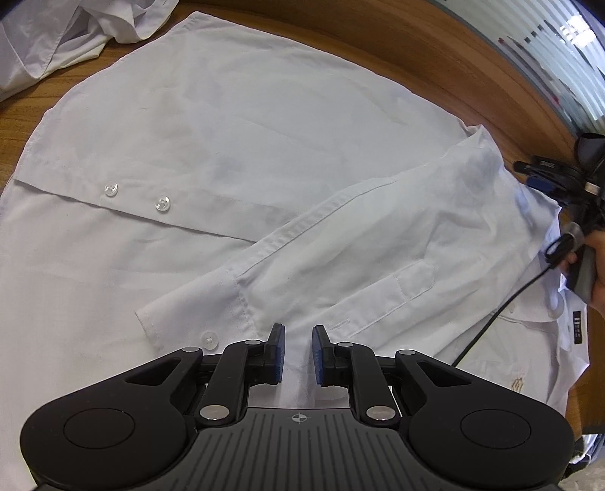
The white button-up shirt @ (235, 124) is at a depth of 20 cm.
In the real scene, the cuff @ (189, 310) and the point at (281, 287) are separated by 5 cm, point to point.
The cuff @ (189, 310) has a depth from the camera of 14 cm.
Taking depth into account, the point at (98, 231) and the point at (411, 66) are 45 cm apart.
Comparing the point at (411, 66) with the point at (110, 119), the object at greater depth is the point at (411, 66).
